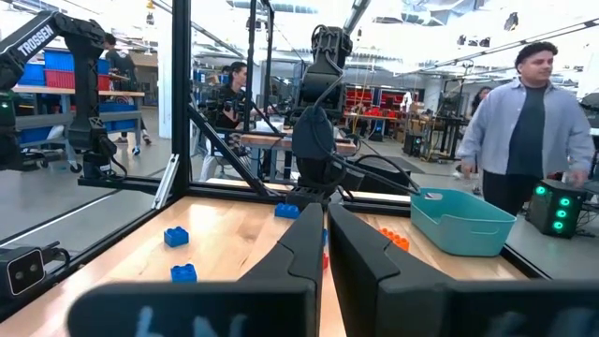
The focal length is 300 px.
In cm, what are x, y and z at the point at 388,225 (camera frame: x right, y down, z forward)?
(21.1, 13.5, 70.8)

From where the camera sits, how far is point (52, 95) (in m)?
3.437

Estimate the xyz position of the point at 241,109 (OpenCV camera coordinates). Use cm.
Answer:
(-50.2, -50.0, 263.0)

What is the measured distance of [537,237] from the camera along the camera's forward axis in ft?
10.808

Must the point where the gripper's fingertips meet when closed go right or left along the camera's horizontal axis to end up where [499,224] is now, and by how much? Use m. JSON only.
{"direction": "right", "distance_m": 0.361}

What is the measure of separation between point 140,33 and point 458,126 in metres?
5.672

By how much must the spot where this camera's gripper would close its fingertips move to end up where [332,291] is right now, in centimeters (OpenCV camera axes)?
(3.9, 16.3, 33.1)

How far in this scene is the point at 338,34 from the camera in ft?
1.990

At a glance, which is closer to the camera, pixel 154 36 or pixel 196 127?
pixel 196 127

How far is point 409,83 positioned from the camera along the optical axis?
17.723 ft

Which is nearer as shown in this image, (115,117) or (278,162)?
(278,162)

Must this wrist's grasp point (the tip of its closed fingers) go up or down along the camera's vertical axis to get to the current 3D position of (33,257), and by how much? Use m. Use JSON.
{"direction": "down", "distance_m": 0.097}

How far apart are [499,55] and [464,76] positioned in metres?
0.645

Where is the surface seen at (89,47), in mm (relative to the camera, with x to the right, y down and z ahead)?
(-514, -295, 733)

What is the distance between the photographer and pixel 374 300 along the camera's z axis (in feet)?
0.215

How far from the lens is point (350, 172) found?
533 mm

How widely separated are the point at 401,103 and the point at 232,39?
10.316 ft

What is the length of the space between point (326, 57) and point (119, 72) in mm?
5024

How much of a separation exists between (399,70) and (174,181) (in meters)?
5.227

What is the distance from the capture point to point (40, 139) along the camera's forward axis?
3.365 m

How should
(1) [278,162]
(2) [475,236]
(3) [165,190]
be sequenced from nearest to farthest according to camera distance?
(2) [475,236], (3) [165,190], (1) [278,162]

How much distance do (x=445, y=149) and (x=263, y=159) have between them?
429.4 cm

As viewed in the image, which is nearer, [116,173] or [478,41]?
[116,173]

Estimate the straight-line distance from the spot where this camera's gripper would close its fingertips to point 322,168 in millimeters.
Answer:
408

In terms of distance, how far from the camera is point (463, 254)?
0.572 m

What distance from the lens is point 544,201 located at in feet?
11.427

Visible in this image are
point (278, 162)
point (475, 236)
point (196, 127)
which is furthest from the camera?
point (278, 162)
